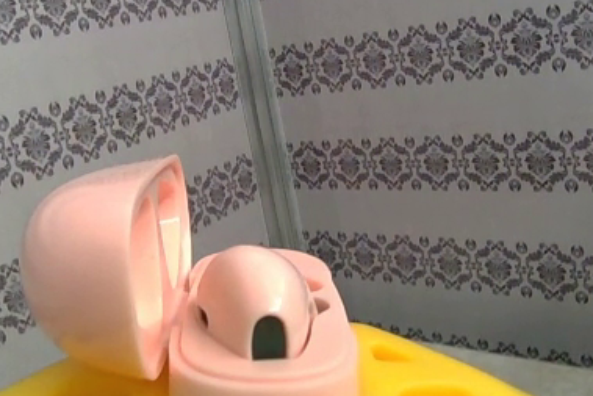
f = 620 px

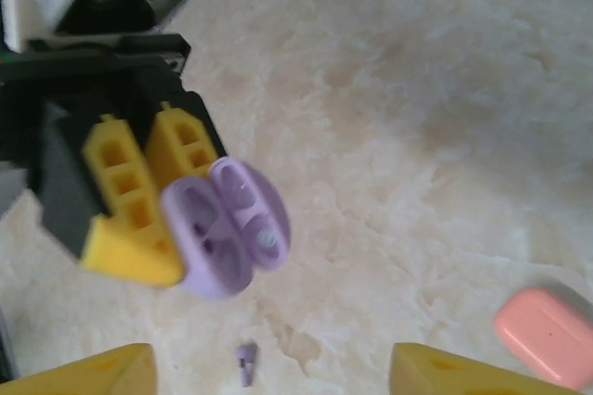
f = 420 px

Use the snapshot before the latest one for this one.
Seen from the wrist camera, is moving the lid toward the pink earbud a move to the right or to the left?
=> right
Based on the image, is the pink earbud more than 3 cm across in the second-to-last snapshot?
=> Nope
